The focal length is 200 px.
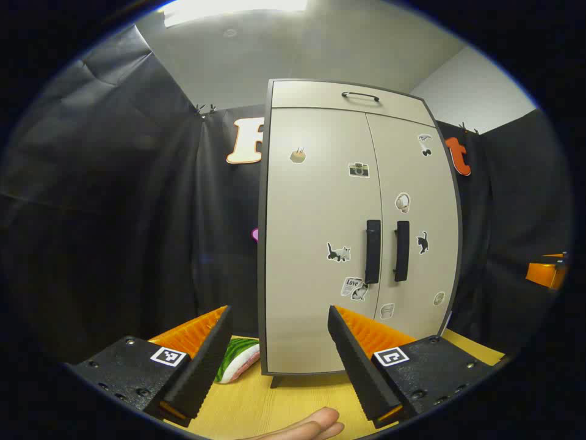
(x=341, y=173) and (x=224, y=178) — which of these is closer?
(x=341, y=173)

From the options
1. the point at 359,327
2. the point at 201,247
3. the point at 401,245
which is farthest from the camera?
the point at 201,247

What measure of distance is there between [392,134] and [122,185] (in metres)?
0.74

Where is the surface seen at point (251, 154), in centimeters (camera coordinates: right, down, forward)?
(-18.8, -34.4, 84.5)

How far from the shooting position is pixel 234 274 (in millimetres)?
793

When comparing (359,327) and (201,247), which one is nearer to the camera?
(359,327)

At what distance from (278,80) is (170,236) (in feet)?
2.28

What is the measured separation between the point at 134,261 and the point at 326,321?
54.6cm

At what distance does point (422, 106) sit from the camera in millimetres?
434

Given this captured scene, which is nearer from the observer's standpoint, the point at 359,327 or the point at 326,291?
the point at 359,327

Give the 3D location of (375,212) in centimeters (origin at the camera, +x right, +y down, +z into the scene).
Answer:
(17.8, -1.9, 39.7)

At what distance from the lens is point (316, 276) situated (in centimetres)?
37.9

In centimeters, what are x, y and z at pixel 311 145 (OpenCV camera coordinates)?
(4.2, -19.1, 41.2)

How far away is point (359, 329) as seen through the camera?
0.333 ft

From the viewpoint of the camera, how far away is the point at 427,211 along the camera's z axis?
0.40 metres

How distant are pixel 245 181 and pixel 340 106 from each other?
1.792ft

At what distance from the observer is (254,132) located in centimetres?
85.4

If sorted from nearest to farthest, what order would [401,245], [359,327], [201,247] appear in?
1. [359,327]
2. [401,245]
3. [201,247]

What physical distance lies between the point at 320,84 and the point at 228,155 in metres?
0.57

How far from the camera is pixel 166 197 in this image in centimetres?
58.9

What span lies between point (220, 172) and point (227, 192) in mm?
122

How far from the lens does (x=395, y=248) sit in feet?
1.27

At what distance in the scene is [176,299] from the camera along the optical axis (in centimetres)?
59.7
